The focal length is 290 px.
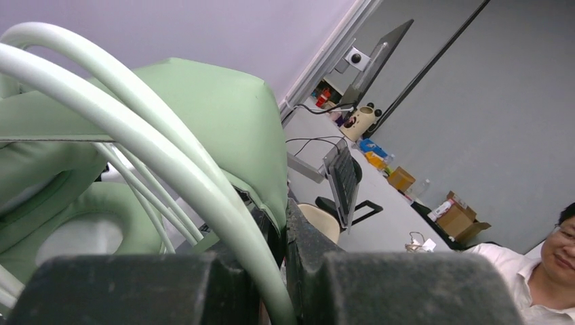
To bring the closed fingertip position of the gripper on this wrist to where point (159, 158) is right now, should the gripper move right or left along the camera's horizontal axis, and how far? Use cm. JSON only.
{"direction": "left", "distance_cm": 2.3}

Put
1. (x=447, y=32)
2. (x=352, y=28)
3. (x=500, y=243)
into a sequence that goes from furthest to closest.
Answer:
(x=447, y=32) > (x=500, y=243) > (x=352, y=28)

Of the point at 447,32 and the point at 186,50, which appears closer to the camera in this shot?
the point at 186,50

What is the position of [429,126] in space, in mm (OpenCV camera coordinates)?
(1309, -342, 2587)

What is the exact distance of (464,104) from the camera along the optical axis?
243.7 cm

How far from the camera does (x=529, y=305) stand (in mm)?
841

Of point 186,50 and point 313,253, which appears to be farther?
point 186,50

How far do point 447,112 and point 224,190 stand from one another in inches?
113.41

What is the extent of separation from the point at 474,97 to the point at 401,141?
26.55 inches

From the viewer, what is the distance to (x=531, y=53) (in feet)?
7.245

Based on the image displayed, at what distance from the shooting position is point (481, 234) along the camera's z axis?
208.7 centimetres

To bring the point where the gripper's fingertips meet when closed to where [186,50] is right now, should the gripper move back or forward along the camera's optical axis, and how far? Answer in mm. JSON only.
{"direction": "forward", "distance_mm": 437}

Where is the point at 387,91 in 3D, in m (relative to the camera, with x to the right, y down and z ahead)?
(1.087, -0.769, 3.014)

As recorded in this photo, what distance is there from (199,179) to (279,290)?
1.23 inches

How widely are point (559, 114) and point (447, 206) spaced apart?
3.149 feet

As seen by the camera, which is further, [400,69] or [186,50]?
[400,69]

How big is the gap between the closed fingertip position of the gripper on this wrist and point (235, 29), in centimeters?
54.7

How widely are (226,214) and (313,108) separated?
138.71 inches

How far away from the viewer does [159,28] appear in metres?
0.539

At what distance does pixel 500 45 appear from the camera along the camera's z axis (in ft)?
7.807

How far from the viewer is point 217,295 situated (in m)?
0.039

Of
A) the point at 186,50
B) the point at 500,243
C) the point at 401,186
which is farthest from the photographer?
the point at 401,186

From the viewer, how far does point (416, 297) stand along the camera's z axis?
0.102ft

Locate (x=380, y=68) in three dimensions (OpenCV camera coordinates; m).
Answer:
(0.209, -0.208, 0.623)

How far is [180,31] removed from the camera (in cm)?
55.6

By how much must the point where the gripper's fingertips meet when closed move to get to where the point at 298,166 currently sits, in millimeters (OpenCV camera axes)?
(50, -15, 729)

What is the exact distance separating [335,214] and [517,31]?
216.7 cm
